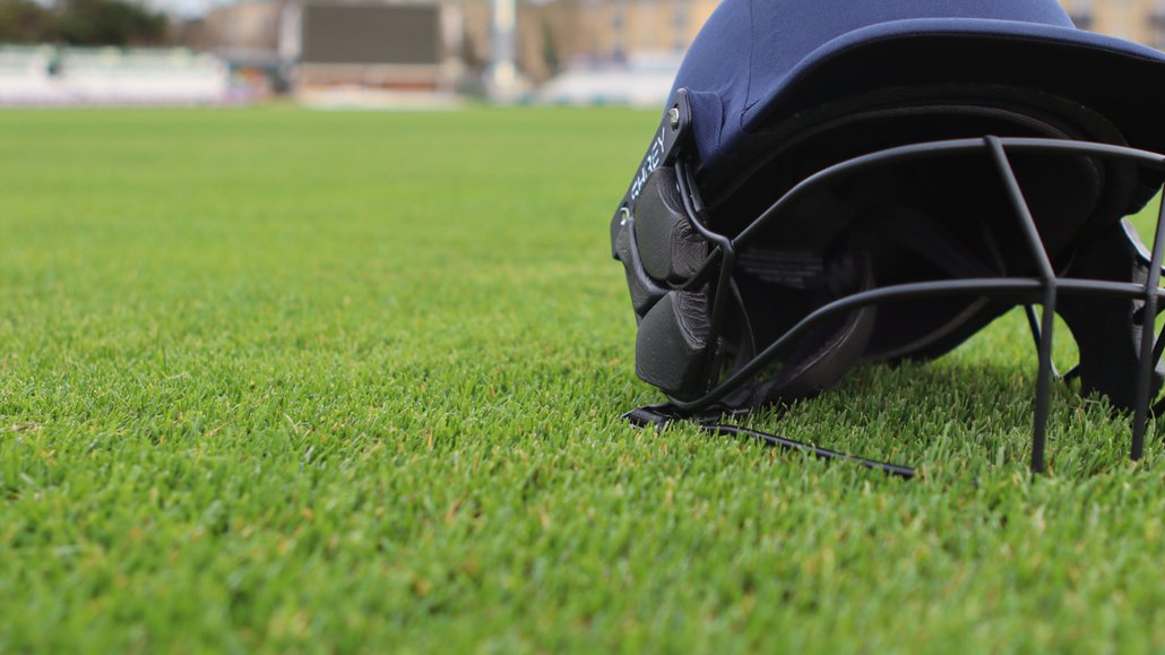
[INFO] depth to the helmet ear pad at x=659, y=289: 742 mm
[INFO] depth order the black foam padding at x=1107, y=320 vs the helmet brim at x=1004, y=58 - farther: The black foam padding
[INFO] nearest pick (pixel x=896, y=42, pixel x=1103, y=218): Pixel x=896, y=42
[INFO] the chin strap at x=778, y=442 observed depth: 697 mm
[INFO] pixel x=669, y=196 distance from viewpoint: 729 mm
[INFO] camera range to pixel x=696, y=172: 732 mm
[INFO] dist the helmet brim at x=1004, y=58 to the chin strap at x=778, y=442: 198 mm
